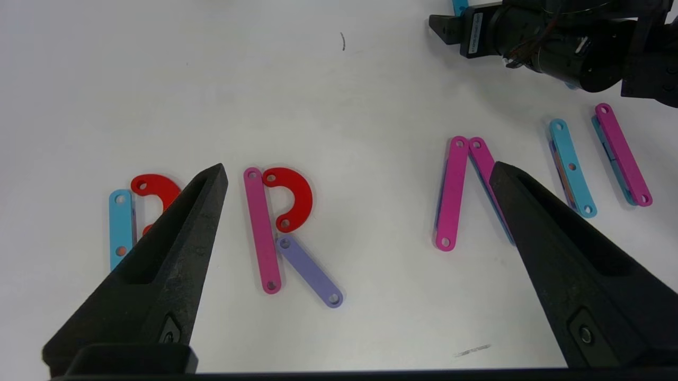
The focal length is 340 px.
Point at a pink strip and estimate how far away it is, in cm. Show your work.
Pixel: (261, 230)
Edges: (250, 167), (273, 293)
Apparent span = sqrt((273 - 250)**2 + (293 - 167)**2) = 128 px
Physical span ~ 13.1 cm
Depth = focal length * physical span / apparent span = 340 * 13.1 / 128 = 34.8 cm
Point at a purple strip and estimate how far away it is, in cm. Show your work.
Pixel: (310, 271)
Edges: (279, 237), (339, 305)
Apparent span = sqrt((339 - 279)**2 + (305 - 237)**2) = 91 px
Physical span ~ 8.8 cm
Depth = focal length * physical span / apparent span = 340 * 8.8 / 91 = 32.9 cm
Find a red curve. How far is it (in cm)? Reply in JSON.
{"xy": [296, 196], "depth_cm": 35.9}
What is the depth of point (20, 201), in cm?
33.8
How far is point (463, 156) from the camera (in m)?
0.38
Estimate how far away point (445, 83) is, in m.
0.43
